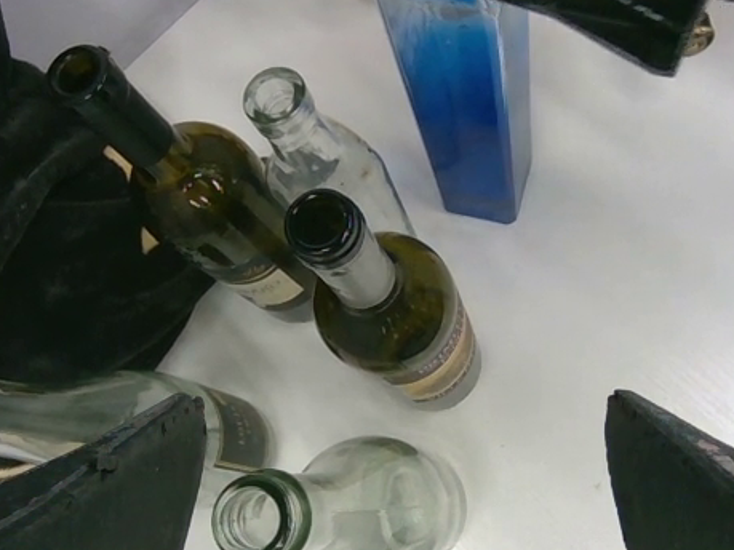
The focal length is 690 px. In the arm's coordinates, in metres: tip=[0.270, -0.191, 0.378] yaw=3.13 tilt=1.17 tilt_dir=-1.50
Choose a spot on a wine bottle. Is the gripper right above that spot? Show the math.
Wine bottle: pixel (363, 515)
Spot straight below the gripper: (508, 483)
Offset right in the picture ≈ -0.050 m
Offset up in the picture ≈ -0.022 m
Picture right, in the arm's axes = (cos(yaw), sin(yaw)) = (cos(3.13), sin(3.13)) = (-1.000, 0.012)
Picture up, in the arm's axes = (-sin(yaw), cos(yaw)) = (-0.012, -1.000)
Move = offset right × picture right + offset up × picture up = -0.050 × (-1.000, 0.012) + (-0.022) × (-0.012, -1.000) = (0.050, 0.021) m
Goal = tip + move = (0.270, -0.191) + (0.050, 0.021) = (0.320, -0.170) m
Distance to move = √(0.050² + 0.021²) = 0.054 m
Lined up (within 0.02 m)? 0.054 ≥ 0.02, so no
